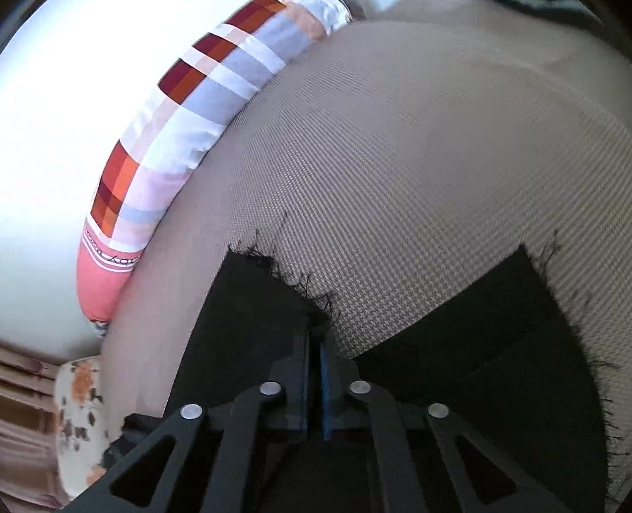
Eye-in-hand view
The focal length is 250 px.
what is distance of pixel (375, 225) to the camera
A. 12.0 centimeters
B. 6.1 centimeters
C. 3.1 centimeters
A
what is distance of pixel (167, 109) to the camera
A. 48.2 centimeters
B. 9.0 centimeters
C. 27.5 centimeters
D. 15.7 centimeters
C
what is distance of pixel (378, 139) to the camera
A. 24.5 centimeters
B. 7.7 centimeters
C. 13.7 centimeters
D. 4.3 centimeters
C
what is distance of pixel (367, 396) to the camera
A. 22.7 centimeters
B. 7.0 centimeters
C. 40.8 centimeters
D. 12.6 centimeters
B
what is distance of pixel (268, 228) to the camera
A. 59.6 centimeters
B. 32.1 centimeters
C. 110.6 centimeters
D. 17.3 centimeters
D
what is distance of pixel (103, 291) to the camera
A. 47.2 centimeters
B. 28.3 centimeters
A
